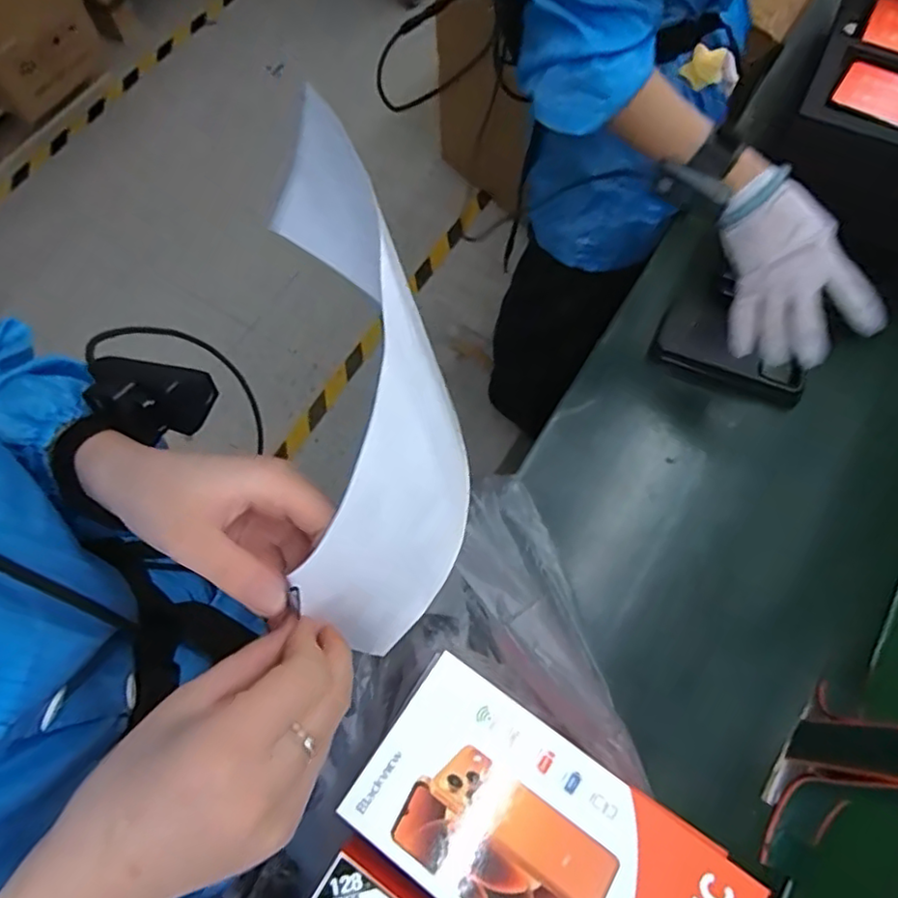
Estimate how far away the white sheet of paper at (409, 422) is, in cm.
31.0
